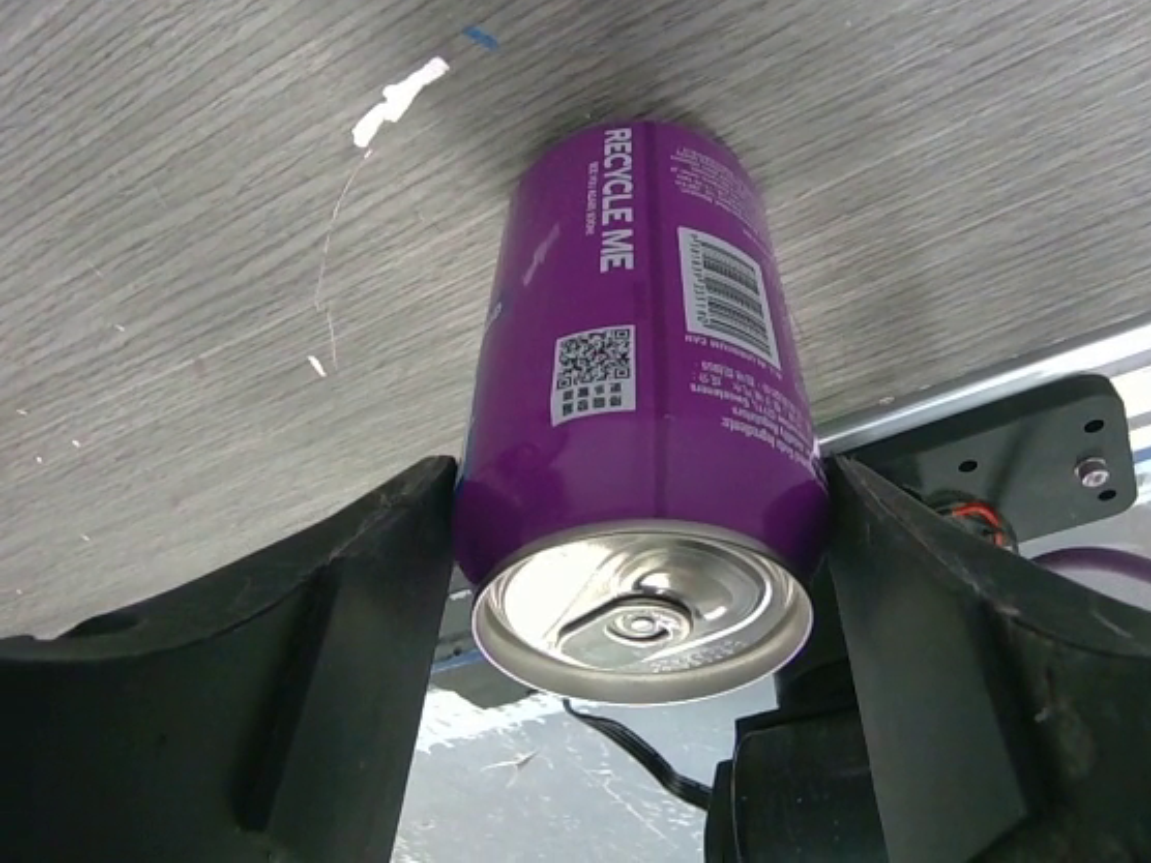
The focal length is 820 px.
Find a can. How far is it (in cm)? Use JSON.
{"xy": [642, 501], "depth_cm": 11.1}
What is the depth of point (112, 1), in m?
0.169
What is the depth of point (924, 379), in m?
0.254
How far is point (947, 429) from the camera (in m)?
0.265
